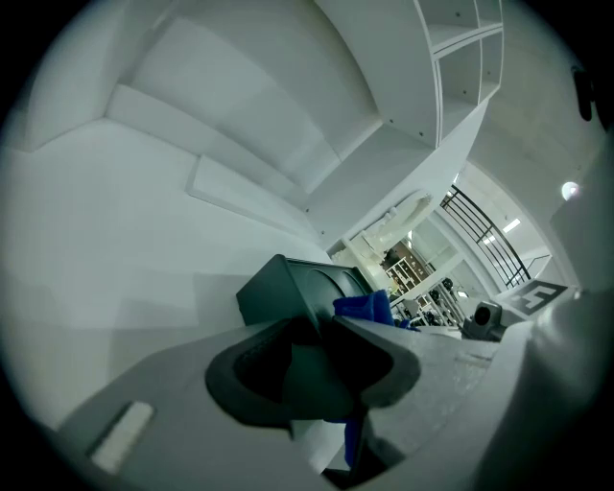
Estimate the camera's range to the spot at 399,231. 143.9 centimetres
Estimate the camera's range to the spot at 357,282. 28.2 centimetres
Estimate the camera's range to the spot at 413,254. 398.9 centimetres
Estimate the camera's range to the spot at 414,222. 141.3 centimetres
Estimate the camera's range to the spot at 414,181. 85.4 centimetres
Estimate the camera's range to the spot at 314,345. 10.3 centimetres
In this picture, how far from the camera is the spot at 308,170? 50.3 centimetres
